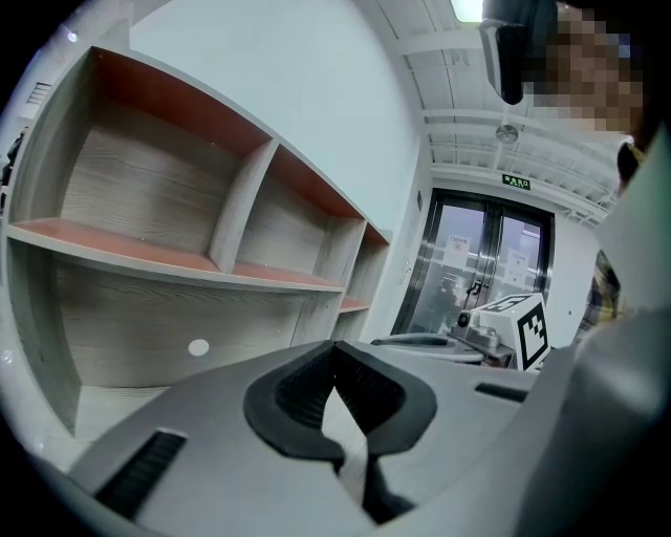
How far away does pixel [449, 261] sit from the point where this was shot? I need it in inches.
The camera is 77.6 in from pixel [449, 261].
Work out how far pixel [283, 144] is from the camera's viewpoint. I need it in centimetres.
It's about 19.9 cm away.
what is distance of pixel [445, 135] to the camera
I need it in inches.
Pixel [445, 135] sits about 52.2 in away.
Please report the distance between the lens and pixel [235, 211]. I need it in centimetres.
The depth is 20.3 cm.
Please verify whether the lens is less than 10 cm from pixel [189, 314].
No.
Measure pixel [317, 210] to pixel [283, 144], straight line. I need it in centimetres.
Close to 26.5 cm.
